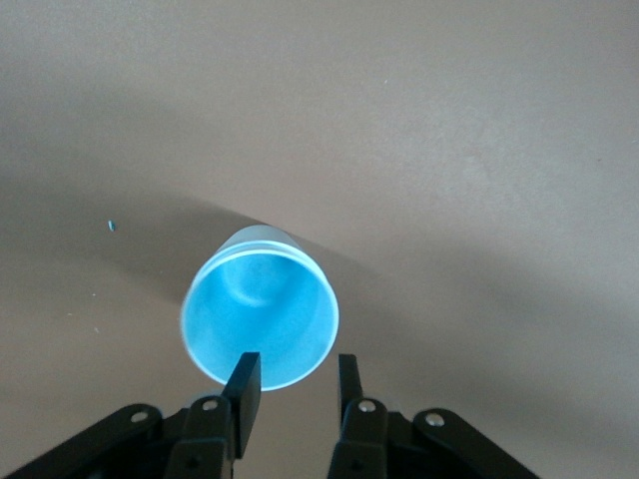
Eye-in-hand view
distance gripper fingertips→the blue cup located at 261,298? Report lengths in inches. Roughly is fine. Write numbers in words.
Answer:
Five inches
